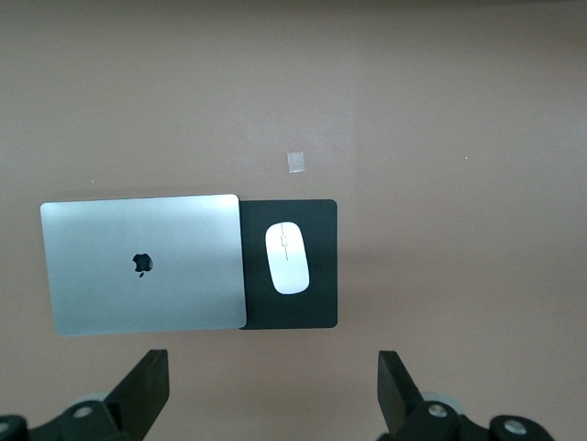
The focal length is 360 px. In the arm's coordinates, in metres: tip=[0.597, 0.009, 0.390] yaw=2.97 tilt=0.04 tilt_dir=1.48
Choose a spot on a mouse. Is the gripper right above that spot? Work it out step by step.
Mouse: at (284, 241)
Going straight down, the gripper lands at: (289, 233)
Offset right in the image ≈ -0.007 m
Offset up in the image ≈ -0.010 m
Image right, in the arm's axes = (cos(yaw), sin(yaw)) = (cos(2.97), sin(2.97)) = (-0.985, 0.171)
Image up, in the arm's axes = (-sin(yaw), cos(yaw)) = (-0.171, -0.985)
Move = offset right × image right + offset up × image up = -0.007 × (-0.985, 0.171) + (-0.010) × (-0.171, -0.985) = (0.009, 0.009) m
Target = tip + move = (0.597, 0.009) + (0.009, 0.009) = (0.606, 0.018) m
Length of the move = √(0.009² + 0.009²) = 0.013 m
Lined up (within 0.02 m)? 0.013 < 0.02, so yes
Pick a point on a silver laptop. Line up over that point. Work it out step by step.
Silver laptop: at (151, 264)
Going straight down, the gripper lands at: (289, 233)
Offset right in the image ≈ -0.213 m
Offset up in the image ≈ -0.042 m
Image right, in the arm's axes = (cos(yaw), sin(yaw)) = (cos(2.97), sin(2.97)) = (-0.985, 0.171)
Image up, in the arm's axes = (-sin(yaw), cos(yaw)) = (-0.171, -0.985)
Move = offset right × image right + offset up × image up = -0.213 × (-0.985, 0.171) + (-0.042) × (-0.171, -0.985) = (0.217, 0.005) m
Target = tip + move = (0.597, 0.009) + (0.217, 0.005) = (0.814, 0.014) m
Length of the move = √(0.217² + 0.005²) = 0.217 m
Lined up to begin with (within 0.02 m)? 0.217 ≥ 0.02, so no
